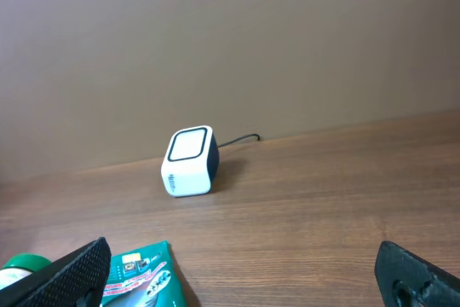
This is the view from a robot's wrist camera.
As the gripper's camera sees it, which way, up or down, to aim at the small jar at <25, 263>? down
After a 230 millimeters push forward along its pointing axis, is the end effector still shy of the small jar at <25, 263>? nope
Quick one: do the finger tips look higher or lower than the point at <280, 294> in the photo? higher
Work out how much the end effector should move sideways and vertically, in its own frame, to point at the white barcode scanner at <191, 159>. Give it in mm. 94 left, 143 down
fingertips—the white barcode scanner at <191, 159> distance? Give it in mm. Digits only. 407
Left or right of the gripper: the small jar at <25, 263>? left
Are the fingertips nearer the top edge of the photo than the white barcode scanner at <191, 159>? nope
